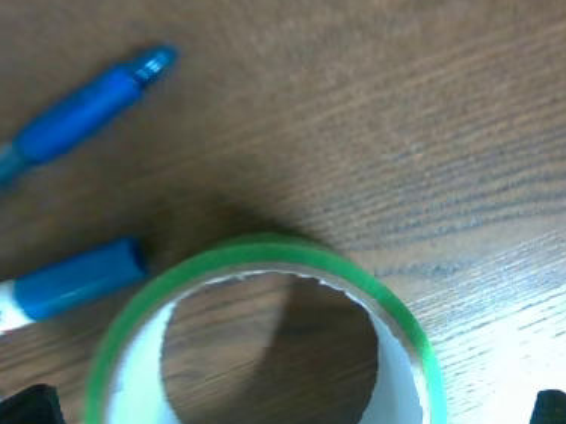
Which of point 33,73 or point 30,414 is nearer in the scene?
point 30,414

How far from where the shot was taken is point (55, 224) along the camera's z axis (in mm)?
165

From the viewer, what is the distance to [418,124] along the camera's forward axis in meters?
0.167

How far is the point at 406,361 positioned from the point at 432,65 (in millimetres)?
101

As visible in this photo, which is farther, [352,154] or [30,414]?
[352,154]

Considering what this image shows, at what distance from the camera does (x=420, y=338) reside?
0.388 ft

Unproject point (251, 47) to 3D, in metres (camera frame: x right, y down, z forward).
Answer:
(-0.010, -0.055, 0.166)

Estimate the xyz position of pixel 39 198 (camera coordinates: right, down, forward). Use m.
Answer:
(-0.081, -0.004, 0.165)

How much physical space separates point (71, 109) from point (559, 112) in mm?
162

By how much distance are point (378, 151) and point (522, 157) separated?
0.167 ft

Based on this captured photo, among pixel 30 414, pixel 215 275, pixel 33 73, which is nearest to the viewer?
pixel 30 414

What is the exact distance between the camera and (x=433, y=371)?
4.67 inches

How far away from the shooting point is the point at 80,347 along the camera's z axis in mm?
166

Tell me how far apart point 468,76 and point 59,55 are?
137mm

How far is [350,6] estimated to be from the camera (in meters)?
0.166

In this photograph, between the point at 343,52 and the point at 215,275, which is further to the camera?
the point at 343,52

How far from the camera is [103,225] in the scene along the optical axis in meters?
0.166

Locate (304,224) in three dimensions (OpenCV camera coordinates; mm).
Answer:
(7, 4, 167)

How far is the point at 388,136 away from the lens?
0.548 ft

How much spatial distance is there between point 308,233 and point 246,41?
0.067m

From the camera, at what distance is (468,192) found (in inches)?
6.61

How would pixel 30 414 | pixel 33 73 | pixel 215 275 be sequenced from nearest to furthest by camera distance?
1. pixel 30 414
2. pixel 215 275
3. pixel 33 73
